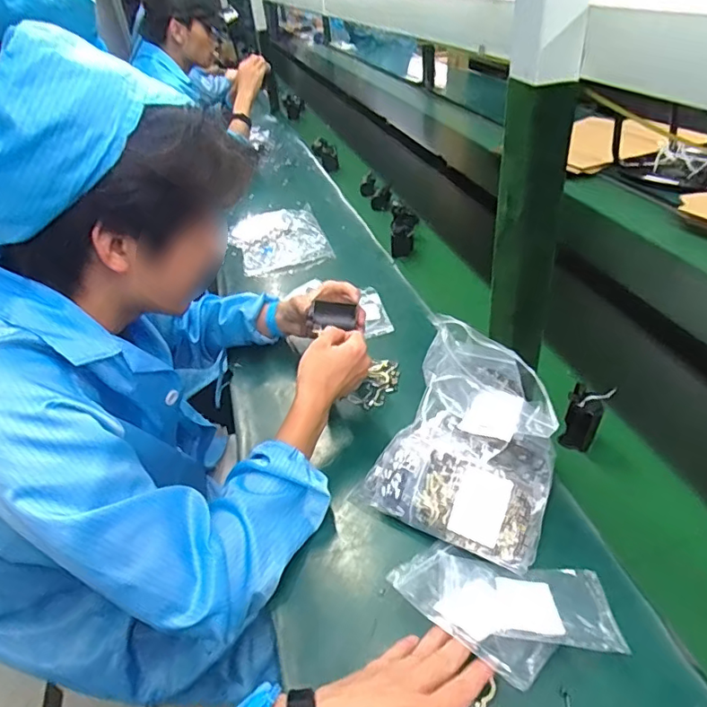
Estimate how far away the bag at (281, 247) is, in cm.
121.5
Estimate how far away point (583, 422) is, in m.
0.64
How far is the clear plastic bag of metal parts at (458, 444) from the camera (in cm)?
58.8
